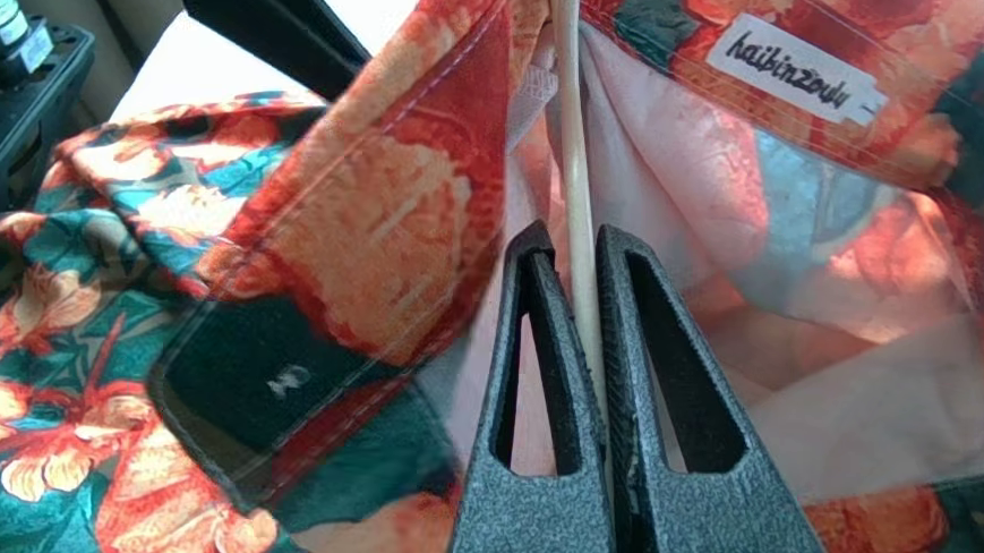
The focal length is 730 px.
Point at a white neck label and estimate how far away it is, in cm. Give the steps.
Pixel: (796, 70)
Edge pixels: (786, 100), (813, 45)
Size in pixels = √((813 − 786)² + (100 − 45)²) = 61 px
Physical size ≈ 1.3 cm
Depth = focal length × physical size / size in pixels = 730 × 1.3 / 61 = 15.6 cm
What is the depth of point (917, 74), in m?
0.17
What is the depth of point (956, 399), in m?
0.21
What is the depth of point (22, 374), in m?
0.33
